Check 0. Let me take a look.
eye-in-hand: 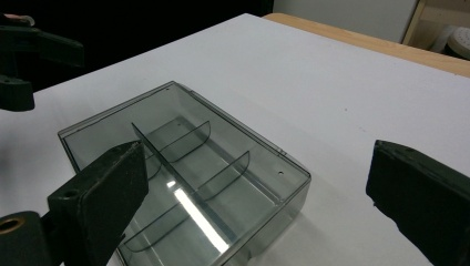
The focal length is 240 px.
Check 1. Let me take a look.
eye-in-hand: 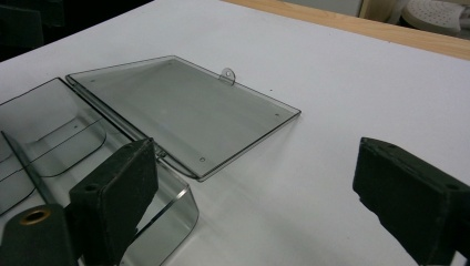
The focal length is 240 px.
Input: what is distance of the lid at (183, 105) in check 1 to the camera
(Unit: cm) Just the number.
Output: 24
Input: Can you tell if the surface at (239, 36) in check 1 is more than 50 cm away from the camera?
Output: nope
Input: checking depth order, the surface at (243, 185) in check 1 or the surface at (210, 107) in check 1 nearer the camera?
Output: surface at (243, 185) in check 1
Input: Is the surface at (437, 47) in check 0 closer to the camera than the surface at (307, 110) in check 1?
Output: nope
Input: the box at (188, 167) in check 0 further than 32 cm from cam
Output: nope
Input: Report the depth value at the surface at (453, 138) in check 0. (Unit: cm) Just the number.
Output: 23
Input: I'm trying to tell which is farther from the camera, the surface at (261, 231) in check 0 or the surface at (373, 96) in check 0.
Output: surface at (373, 96) in check 0
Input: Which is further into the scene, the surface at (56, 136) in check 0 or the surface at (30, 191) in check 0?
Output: surface at (56, 136) in check 0
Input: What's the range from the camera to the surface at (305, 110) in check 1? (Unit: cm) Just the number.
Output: 22
